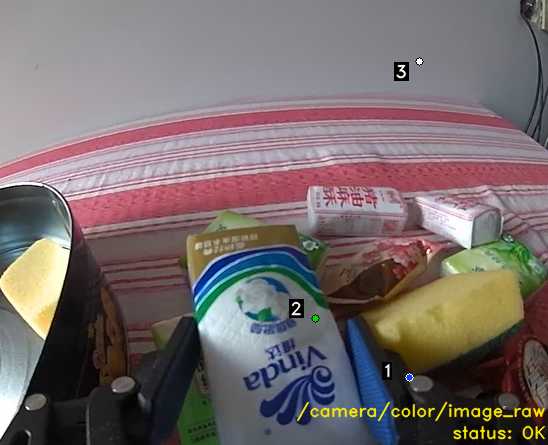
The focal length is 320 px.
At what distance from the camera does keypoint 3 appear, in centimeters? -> 39.8
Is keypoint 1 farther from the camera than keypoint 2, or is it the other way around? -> keypoint 2
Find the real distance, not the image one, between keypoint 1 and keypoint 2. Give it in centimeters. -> 3.8
